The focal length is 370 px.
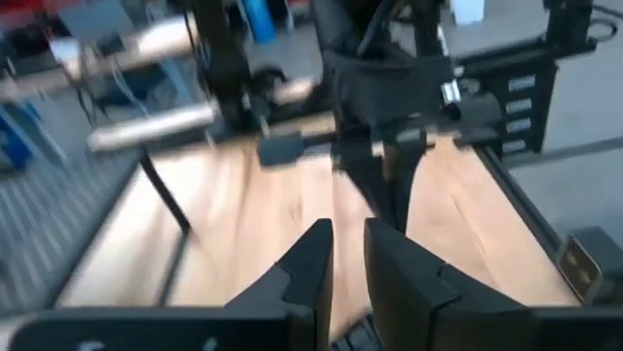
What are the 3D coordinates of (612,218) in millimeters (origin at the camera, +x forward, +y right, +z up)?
(1393, 1177, -170)

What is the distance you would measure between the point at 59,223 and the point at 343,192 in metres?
0.324

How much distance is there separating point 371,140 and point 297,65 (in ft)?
10.189

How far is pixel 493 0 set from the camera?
353.5cm

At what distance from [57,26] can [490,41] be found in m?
3.115

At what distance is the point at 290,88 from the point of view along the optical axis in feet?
2.668

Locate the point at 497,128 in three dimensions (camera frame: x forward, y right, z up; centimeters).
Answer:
(69.7, 36.1, 9.0)

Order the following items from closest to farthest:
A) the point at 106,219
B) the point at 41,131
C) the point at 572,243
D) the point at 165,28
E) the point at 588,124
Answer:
the point at 572,243
the point at 106,219
the point at 588,124
the point at 165,28
the point at 41,131

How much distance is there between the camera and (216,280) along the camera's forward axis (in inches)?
16.93

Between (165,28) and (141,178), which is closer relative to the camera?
(141,178)

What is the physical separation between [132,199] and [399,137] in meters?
0.520

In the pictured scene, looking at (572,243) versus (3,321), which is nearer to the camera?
(3,321)

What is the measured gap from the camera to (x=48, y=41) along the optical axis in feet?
7.954

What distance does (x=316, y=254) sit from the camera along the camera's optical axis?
3.11 inches

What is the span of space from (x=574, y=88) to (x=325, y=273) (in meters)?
2.653

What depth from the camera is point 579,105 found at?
6.558 ft

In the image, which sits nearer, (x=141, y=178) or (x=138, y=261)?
(x=138, y=261)

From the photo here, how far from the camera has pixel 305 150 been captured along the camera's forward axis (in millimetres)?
270

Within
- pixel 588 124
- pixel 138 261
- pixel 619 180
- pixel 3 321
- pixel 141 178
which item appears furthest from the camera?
pixel 588 124

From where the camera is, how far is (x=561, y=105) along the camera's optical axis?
2041mm

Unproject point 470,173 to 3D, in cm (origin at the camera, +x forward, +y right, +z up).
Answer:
(46.6, 20.5, 0.2)

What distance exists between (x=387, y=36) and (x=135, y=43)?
2163mm

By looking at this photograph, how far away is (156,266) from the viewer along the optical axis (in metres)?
0.475
